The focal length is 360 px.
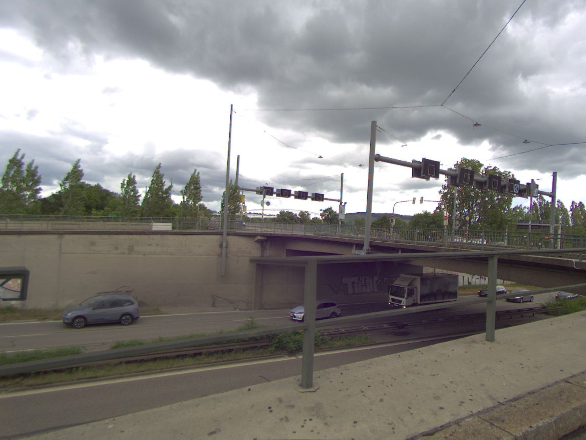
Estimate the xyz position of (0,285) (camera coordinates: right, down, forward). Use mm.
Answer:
(-21276, 4586, 26836)

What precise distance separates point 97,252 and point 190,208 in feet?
49.1

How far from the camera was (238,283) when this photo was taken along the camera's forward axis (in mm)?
35517

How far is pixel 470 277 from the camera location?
55810mm

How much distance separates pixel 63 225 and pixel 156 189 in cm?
1432

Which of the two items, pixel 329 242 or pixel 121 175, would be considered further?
pixel 121 175

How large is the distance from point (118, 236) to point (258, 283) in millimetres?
13572

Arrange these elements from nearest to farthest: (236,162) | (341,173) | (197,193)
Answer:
(197,193) → (236,162) → (341,173)

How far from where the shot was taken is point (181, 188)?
148ft

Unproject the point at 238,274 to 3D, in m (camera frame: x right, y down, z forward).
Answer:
(-5.33, 5.10, 35.54)

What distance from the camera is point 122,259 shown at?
1205 inches

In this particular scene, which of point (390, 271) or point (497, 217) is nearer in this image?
point (390, 271)

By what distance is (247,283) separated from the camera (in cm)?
3598

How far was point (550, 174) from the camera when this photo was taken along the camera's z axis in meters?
36.7

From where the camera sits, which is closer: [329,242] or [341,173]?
[329,242]

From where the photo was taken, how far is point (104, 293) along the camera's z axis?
98.3 feet

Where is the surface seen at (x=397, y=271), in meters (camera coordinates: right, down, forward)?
(13.59, 6.43, 46.22)

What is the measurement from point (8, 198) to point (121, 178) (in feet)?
33.5

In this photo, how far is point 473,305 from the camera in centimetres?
3811

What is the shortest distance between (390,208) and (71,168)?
1772 inches

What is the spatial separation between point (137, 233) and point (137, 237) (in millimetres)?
304

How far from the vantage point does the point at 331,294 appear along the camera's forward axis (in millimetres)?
40573

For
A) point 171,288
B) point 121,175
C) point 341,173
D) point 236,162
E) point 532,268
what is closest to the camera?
point 532,268
